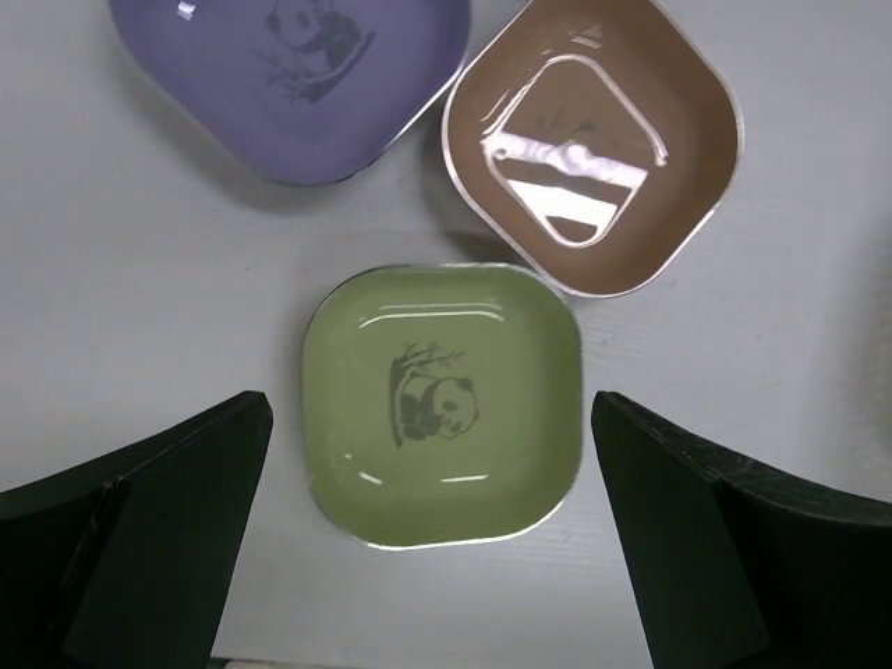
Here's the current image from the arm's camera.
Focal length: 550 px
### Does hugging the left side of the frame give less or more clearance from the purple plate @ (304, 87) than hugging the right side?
less

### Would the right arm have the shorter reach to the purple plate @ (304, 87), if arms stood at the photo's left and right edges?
no

